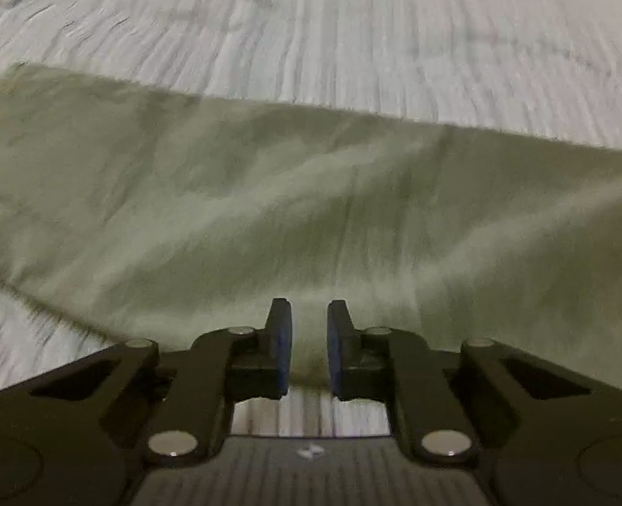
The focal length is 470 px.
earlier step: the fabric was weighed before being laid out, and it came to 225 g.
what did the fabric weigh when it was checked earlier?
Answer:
it weighed 225 g.
Is the green garment at (319, 223) nearer to the camera than pixel (553, 63), or the other way round?
Answer:
the green garment at (319, 223)
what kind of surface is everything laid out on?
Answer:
it's a pale, whitish-grey surface with a streaky, wood-like pattern.
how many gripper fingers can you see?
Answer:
there are two gripper fingers.
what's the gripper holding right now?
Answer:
nothing, it looks empty
